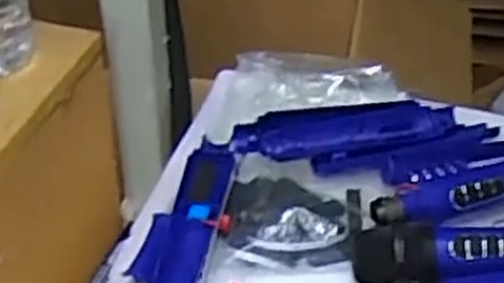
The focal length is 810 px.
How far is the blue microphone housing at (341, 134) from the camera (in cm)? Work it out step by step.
Edges: (229, 142), (454, 117)
Actual size: about 19.5 cm
Size in pixels = sqrt((454 - 229)^2 + (142 - 117)^2) = 226 px
Distance from the camera = focal length * actual size / size in pixels = 810 * 19.5 / 226 = 69.9 cm
